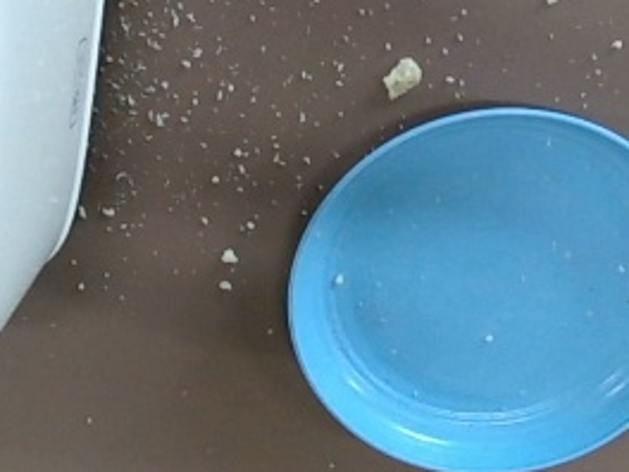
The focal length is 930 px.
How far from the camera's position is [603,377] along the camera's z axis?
1.548 feet

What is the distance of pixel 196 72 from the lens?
16.33 inches

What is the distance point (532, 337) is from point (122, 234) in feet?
0.688

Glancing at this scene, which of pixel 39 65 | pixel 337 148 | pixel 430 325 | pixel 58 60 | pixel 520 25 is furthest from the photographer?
pixel 430 325

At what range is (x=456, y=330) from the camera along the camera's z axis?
0.467m

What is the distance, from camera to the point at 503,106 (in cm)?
42.0

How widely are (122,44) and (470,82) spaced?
15.8 centimetres

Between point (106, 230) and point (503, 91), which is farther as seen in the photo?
point (106, 230)

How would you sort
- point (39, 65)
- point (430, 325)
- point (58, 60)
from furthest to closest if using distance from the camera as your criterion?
1. point (430, 325)
2. point (58, 60)
3. point (39, 65)

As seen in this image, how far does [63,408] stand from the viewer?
0.496 m

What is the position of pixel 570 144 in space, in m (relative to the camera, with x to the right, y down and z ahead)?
(0.116, -0.042, 0.414)

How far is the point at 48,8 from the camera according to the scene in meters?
0.311

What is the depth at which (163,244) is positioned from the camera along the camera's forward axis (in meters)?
0.453

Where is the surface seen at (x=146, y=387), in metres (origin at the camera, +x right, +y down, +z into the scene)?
(-0.088, 0.078, 0.489)

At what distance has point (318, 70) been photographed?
0.414 meters

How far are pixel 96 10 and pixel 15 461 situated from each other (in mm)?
263

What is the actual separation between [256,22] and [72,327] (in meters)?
0.185

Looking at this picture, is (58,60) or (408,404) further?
(408,404)

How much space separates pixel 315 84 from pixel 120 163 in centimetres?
10.0

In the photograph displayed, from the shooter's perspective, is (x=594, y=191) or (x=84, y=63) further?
(x=594, y=191)

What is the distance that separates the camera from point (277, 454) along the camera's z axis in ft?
1.667

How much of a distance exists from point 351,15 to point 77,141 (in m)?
0.132

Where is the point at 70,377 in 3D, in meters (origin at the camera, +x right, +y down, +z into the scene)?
(-0.127, 0.073, 0.488)
